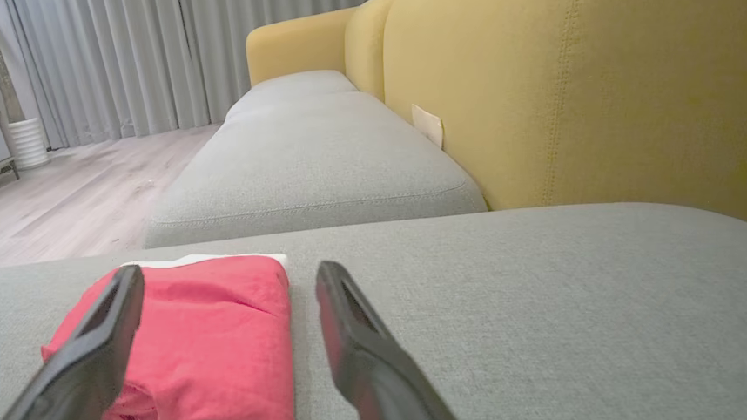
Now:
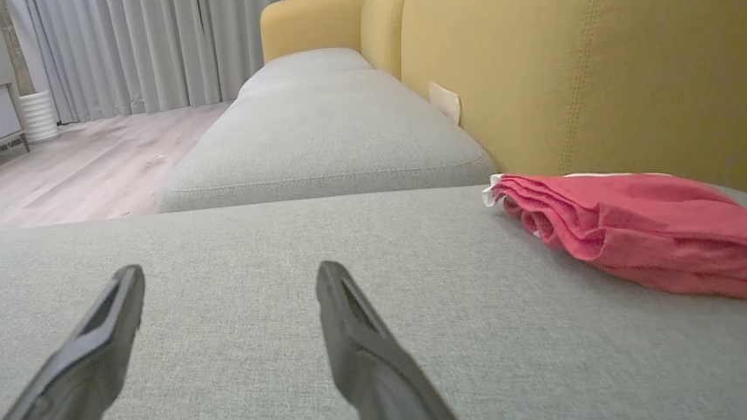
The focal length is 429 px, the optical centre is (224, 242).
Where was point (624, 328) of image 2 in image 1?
[613, 378]
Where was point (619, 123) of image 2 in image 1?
[599, 148]
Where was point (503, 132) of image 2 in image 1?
[486, 156]
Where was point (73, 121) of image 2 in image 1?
[63, 146]
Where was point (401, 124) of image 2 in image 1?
[385, 149]
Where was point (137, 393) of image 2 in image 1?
out of view
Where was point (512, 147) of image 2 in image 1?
[495, 172]
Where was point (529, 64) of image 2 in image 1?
[508, 90]
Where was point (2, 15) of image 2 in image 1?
out of view
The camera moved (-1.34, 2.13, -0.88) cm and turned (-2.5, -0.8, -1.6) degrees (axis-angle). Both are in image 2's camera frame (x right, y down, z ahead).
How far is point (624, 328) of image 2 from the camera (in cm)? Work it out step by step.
Same point in image 1: (613, 378)
Lens distortion: too large to triangulate
Depth ≈ 23.4 cm
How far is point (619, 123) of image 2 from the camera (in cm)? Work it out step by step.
Same point in image 1: (599, 148)
Lens distortion: too large to triangulate
Depth ≈ 50.1 cm
